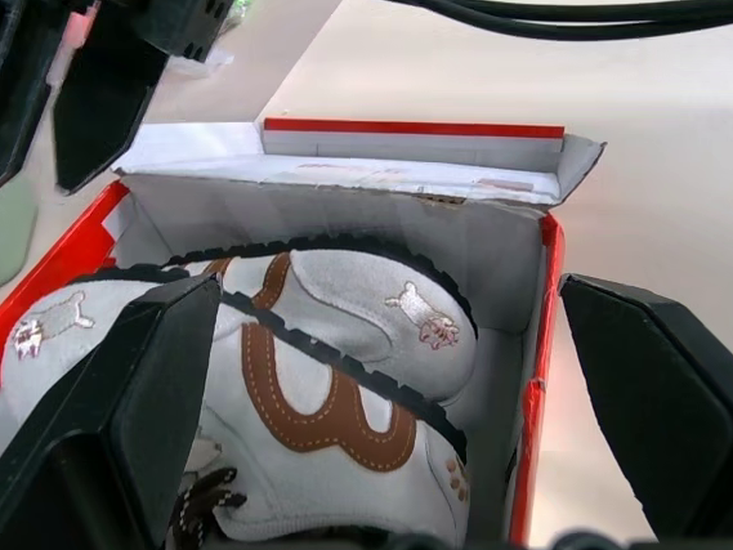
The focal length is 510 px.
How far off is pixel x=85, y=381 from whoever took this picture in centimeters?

6.4 centimeters

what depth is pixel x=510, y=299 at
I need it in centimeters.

21.1 centimeters

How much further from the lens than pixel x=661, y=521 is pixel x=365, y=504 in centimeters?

5.7 centimeters

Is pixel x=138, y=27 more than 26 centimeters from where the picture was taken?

no

